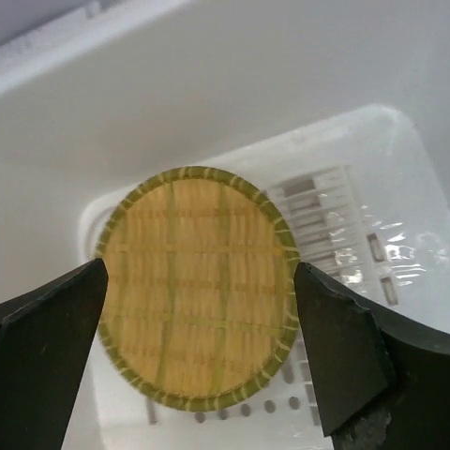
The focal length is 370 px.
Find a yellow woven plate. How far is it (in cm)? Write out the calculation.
Location: (199, 325)
Edge pixels: (197, 167), (197, 411)
Apparent size = 411 − 167 = 244 px
True size ≈ 17.6 cm
Depth = focal length × true size ÷ apparent size = 370 × 17.6 ÷ 244 = 26.7 cm
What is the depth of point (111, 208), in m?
0.342
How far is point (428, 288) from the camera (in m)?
0.245
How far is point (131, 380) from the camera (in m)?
0.279
